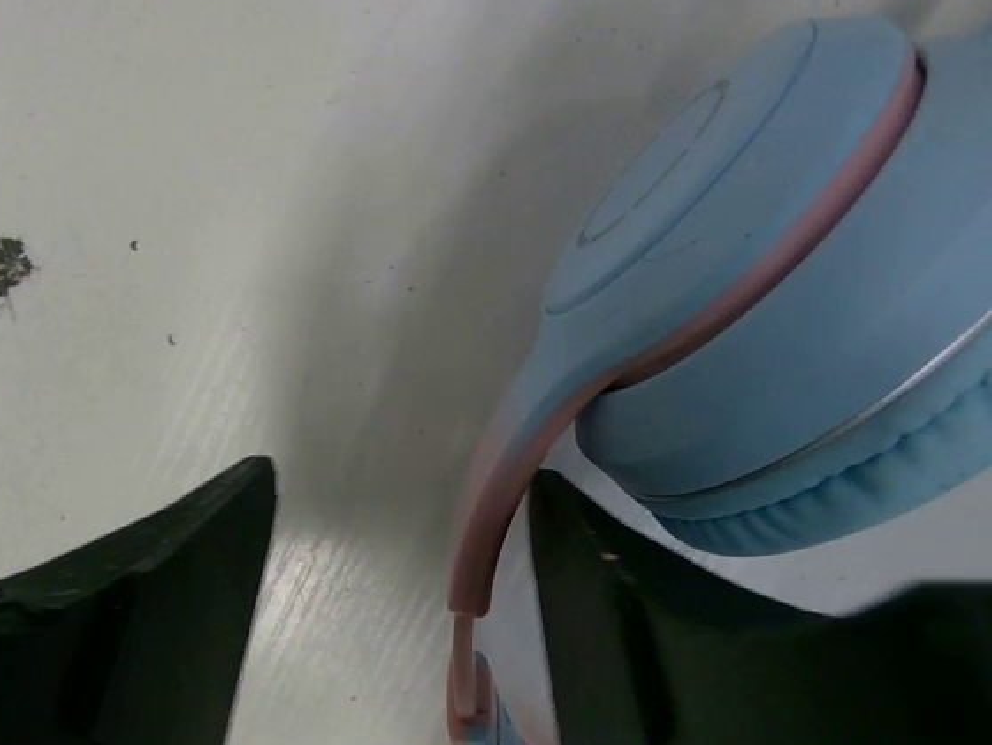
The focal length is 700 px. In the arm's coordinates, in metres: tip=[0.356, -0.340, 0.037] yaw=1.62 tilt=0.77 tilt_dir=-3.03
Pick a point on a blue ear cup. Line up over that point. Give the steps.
Blue ear cup: pixel (833, 413)
Spot straight below the gripper: (406, 463)
Gap right in the picture ~ 0.060 m
Gap up in the picture ~ 0.022 m
Picture right, in the arm's axes = (cos(yaw), sin(yaw)) = (cos(1.62), sin(1.62)) = (-0.049, 0.999)
Picture up, in the arm's axes = (-sin(yaw), cos(yaw)) = (-0.999, -0.049)
Move = gap right * picture right + gap up * picture up = 0.060 * (-0.049, 0.999) + 0.022 * (-0.999, -0.049) = (-0.025, 0.059) m
New position = tip + move = (0.356, -0.340) + (-0.025, 0.059) = (0.331, -0.281) m
Distance to move = sqrt((-0.025)**2 + 0.059**2) = 0.064 m
Lined up already (within 0.02 m)? 0.064 >= 0.02, so no
